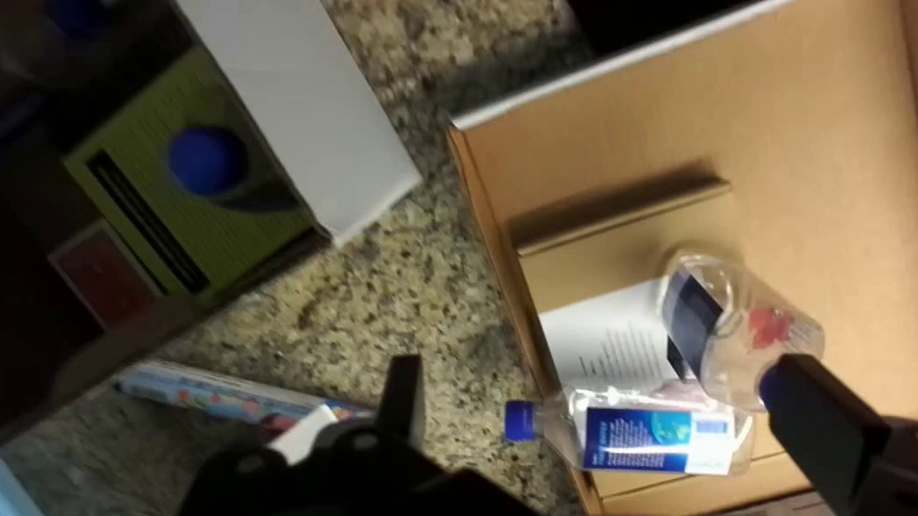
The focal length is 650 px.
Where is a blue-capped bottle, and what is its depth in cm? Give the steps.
Pixel: (667, 430)
Edges: (505, 419), (752, 430)
Apparent size = sqrt((752 - 505)^2 + (430 - 419)^2) = 247 px
Physical size ≈ 18.2 cm
Depth = focal length * physical size / apparent size = 650 * 18.2 / 247 = 47.9 cm
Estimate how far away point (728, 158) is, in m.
0.48
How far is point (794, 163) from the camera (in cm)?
47.9
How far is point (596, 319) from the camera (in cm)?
50.6
